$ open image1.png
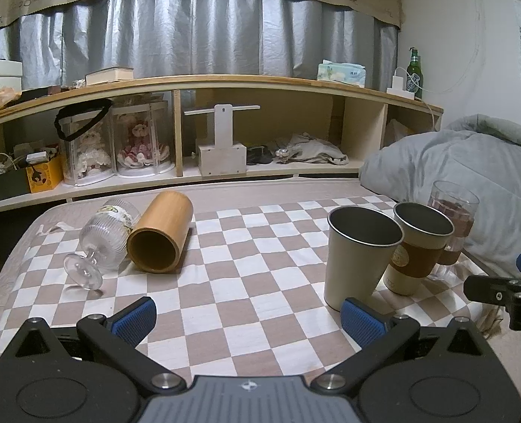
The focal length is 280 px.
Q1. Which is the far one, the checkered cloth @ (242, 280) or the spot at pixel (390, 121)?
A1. Farther: the spot at pixel (390, 121)

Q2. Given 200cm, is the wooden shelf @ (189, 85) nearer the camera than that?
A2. Yep

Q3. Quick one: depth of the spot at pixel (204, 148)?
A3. 75.2cm, roughly.

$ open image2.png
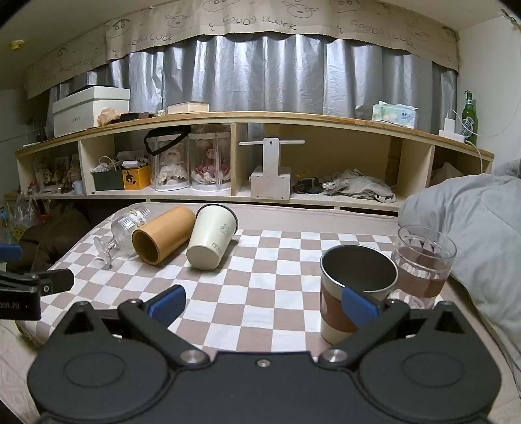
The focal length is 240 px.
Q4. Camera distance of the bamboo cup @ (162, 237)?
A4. 38.3cm from the camera.

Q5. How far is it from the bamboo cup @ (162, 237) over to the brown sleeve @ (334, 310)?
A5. Approximately 29.5cm.

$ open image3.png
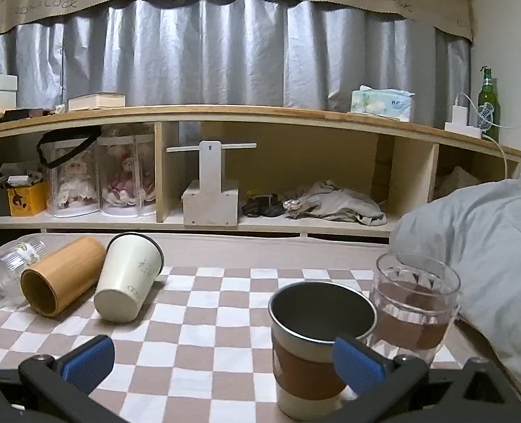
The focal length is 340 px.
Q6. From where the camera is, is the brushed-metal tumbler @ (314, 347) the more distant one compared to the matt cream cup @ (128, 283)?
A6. Nope

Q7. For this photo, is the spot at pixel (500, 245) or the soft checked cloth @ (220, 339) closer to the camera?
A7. The soft checked cloth @ (220, 339) is nearer.

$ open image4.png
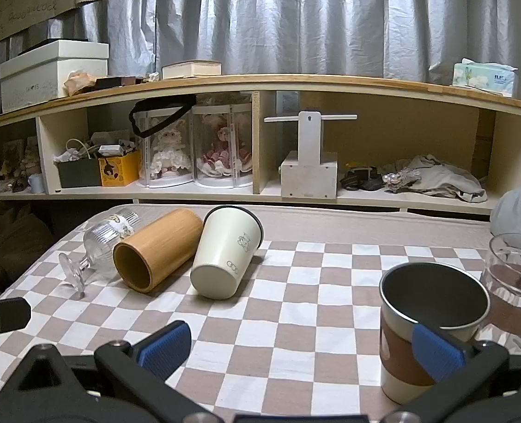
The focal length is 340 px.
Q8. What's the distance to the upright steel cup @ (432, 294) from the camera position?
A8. Approximately 25.0cm.

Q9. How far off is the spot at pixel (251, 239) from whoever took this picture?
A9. 43.1cm.

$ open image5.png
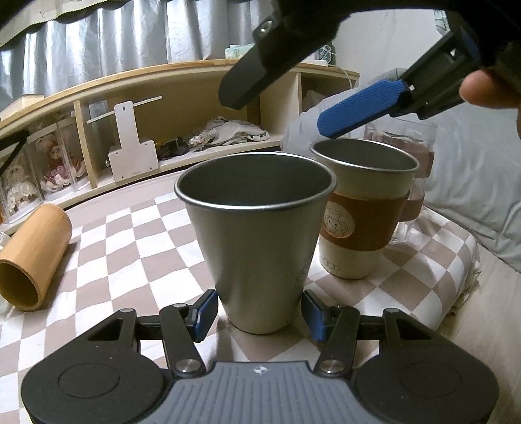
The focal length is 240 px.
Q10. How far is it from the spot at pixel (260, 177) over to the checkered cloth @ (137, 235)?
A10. They're about 19.0cm apart.

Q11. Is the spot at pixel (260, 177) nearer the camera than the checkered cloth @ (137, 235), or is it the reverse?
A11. Should be the spot at pixel (260, 177).

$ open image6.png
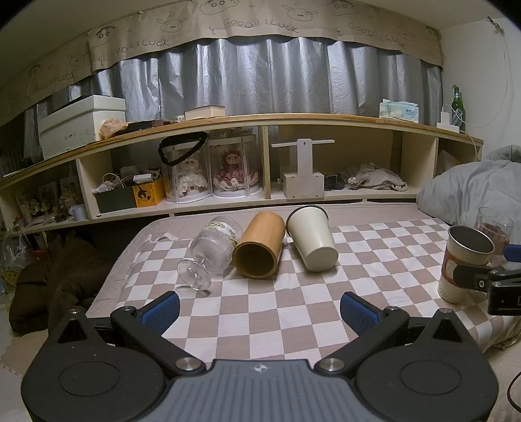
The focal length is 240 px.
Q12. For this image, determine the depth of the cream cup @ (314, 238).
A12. Roughly 38.1cm from the viewpoint.

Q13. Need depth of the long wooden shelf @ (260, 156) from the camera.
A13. About 81.7cm from the camera.

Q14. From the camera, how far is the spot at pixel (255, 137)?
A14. Roughly 78.8cm from the viewpoint.

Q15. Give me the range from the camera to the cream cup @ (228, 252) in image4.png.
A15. I'd estimate 39.0cm.

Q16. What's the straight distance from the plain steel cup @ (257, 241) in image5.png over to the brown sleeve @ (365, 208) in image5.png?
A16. roughly 8.9cm

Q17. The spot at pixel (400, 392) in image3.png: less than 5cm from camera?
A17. Nope

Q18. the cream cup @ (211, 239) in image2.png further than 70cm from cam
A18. Nope

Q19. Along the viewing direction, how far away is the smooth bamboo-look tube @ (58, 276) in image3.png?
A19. The camera is 35.5cm from the smooth bamboo-look tube @ (58, 276) in image3.png.

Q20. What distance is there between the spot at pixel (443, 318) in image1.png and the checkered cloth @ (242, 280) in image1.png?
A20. approx 27.0cm

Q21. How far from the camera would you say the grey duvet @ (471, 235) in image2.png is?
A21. Roughly 40.6cm.

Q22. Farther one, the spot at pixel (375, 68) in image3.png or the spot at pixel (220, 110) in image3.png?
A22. Farther: the spot at pixel (375, 68) in image3.png

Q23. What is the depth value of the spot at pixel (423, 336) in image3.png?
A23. Around 23.2cm.

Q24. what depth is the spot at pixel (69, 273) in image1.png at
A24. It's 28.8cm away.

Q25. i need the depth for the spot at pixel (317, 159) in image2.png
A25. The camera is 97.3cm from the spot at pixel (317, 159) in image2.png.

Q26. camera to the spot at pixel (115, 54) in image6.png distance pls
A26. It's roughly 73.6cm from the lens.

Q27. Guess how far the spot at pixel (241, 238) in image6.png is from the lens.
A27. Roughly 38.2cm.

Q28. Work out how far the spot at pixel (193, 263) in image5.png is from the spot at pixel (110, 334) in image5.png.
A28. roughly 14.5cm

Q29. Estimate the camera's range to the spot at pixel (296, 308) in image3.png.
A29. 27.8cm, roughly.

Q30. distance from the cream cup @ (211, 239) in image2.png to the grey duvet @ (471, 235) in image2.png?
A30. That's roughly 55.8cm.

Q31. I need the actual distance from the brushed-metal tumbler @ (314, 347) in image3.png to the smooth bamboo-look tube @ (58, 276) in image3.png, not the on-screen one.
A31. ~31.5cm

